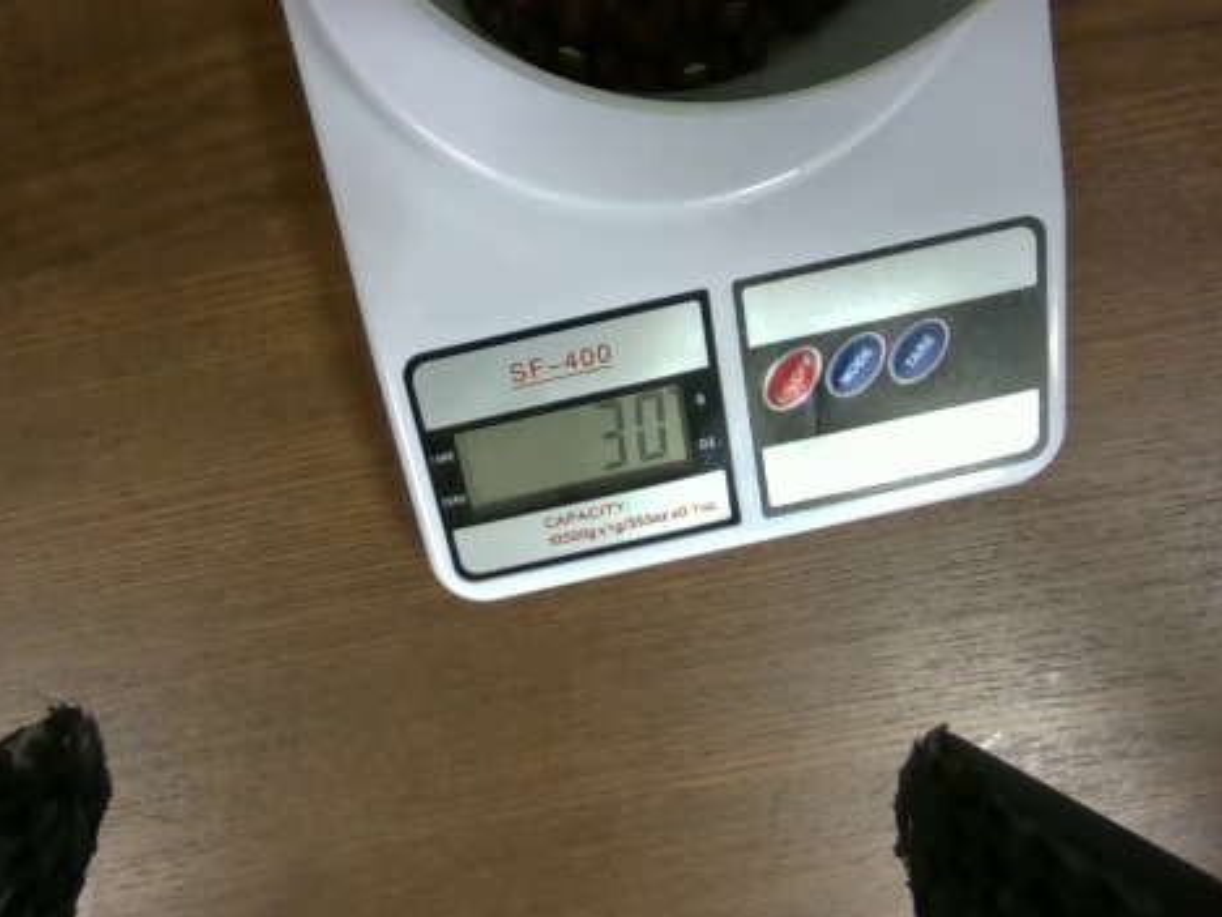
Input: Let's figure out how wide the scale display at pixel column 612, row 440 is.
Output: I'd say 0.018 m.
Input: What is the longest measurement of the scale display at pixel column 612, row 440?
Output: It measures roughly 0.052 m.
